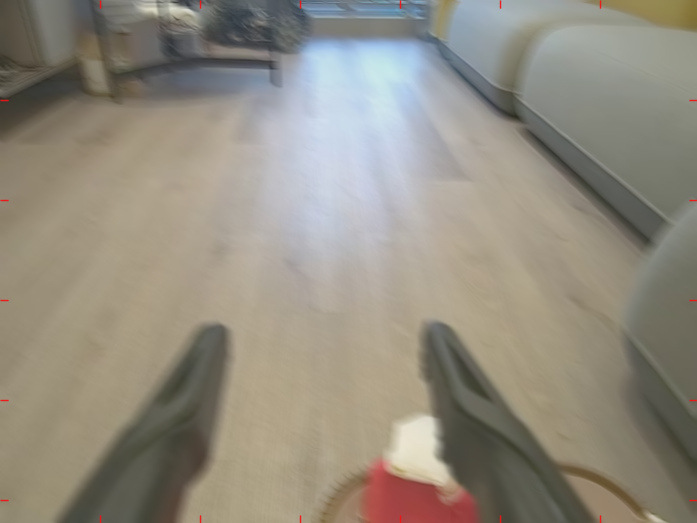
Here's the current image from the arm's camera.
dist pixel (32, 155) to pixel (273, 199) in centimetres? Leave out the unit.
85
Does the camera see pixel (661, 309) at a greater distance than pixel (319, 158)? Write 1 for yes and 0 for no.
0
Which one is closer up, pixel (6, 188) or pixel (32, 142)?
pixel (6, 188)
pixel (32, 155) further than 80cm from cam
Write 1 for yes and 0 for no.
1
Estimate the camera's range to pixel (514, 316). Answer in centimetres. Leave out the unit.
88
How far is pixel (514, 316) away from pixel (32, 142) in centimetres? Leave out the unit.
163
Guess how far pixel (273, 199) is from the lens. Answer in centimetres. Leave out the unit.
126
